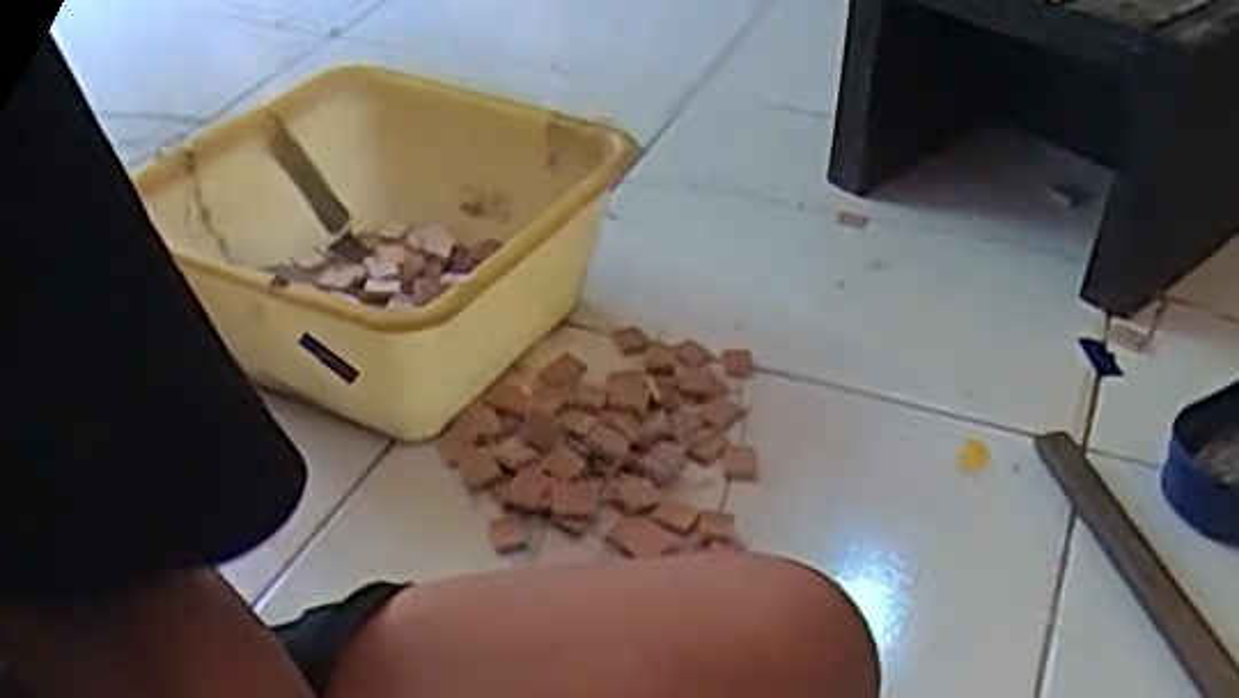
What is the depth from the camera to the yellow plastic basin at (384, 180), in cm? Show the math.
Edge pixels: (154, 157), (563, 320)
Actual span across the line of sight ≈ 29.6 cm
Span in the image = √((563 - 154)² + (320 - 157)²) = 440 px
Focal length ≈ 1320 px
Depth = focal length × actual span / span in the image = 1320 × 29.6 / 440 = 88.8 cm
